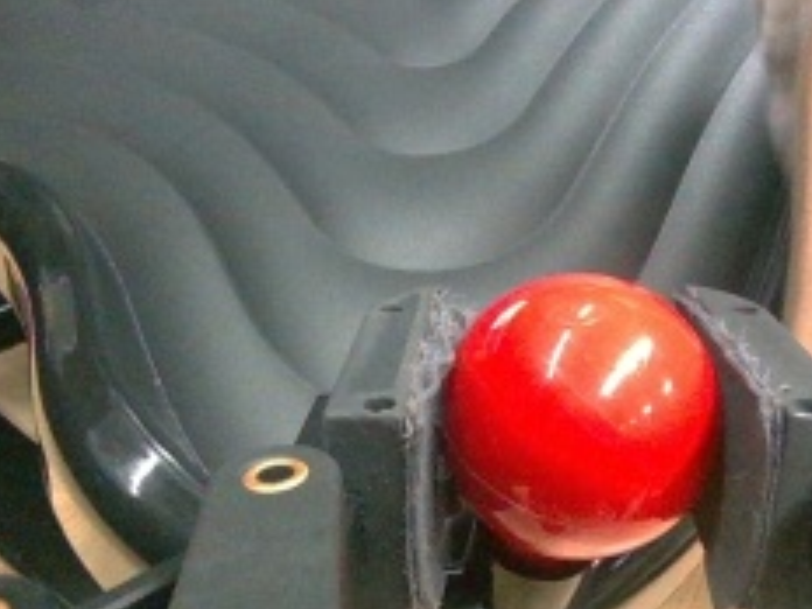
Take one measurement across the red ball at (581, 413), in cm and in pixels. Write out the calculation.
Actual size ≈ 3.4 cm
Opposite edges: (581, 274), (581, 561)
Size in the image = 561 - 274 = 287 px
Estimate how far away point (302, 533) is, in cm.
6.6
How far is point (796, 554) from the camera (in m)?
0.078
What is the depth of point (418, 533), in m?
0.078
